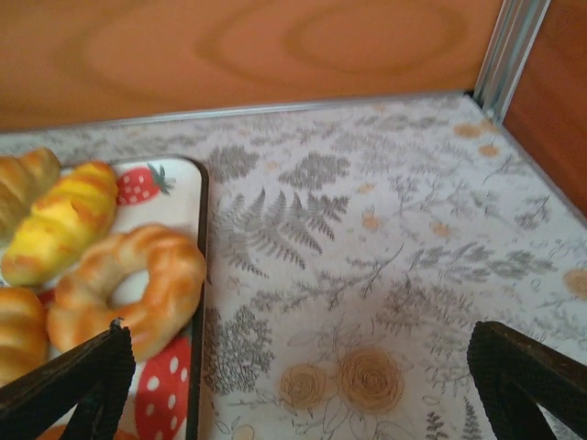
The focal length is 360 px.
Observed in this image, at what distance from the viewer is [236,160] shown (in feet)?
1.223

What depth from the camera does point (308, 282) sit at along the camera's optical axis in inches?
10.43

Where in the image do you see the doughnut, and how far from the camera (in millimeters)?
(128, 284), 263 millimeters

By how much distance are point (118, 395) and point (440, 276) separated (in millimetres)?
232

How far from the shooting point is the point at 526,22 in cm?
40.2

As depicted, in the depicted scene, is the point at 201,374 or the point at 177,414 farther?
the point at 201,374

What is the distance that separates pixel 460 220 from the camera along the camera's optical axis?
301 millimetres

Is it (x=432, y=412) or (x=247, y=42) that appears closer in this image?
(x=432, y=412)

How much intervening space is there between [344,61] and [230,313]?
14.01 inches

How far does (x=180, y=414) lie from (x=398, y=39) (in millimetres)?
457

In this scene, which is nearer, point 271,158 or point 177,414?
point 177,414

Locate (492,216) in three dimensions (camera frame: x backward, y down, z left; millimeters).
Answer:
(-302, -6, -169)

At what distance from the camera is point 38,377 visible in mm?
66

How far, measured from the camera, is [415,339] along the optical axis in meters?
0.231

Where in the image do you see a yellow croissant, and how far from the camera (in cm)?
(60, 225), 26.7 cm

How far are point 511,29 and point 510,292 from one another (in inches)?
13.37

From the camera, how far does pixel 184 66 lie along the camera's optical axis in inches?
17.35

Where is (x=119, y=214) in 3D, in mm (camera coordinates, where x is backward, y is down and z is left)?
(-317, -8, 156)

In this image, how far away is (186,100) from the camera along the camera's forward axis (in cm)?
47.0
